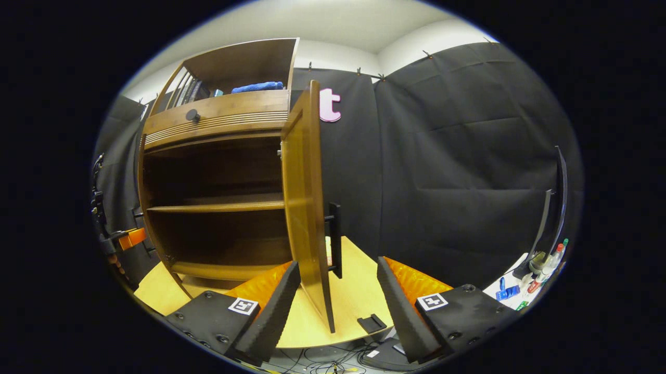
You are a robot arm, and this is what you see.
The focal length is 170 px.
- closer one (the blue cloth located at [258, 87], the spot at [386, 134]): The blue cloth located at [258, 87].
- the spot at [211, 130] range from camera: 0.29 meters.
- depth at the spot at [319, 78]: 0.82 meters.
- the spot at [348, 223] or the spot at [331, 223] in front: The spot at [331, 223].
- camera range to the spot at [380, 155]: 0.97 meters.
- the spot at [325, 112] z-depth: 0.83 meters.
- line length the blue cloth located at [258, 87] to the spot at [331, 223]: 0.48 meters.
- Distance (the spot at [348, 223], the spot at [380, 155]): 0.50 meters.
